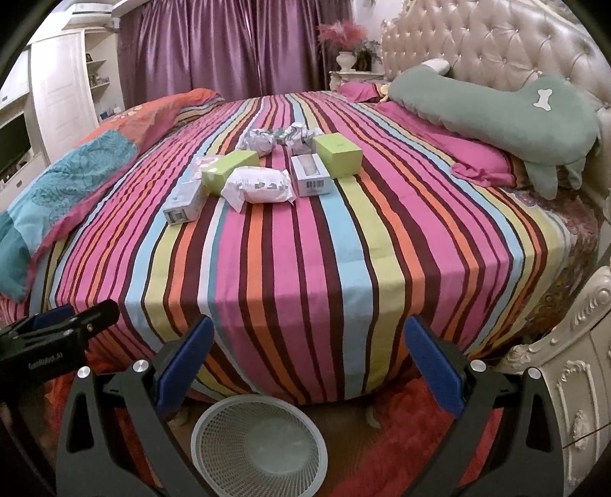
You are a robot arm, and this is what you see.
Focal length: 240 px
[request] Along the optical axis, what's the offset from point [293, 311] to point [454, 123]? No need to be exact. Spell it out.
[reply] Nineteen centimetres.
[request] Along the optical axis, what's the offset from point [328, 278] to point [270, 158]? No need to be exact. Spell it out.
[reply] Twenty-one centimetres.
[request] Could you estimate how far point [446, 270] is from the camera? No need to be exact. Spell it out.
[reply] Twenty-four centimetres.
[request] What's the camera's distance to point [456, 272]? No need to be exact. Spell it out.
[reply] Twenty-three centimetres.
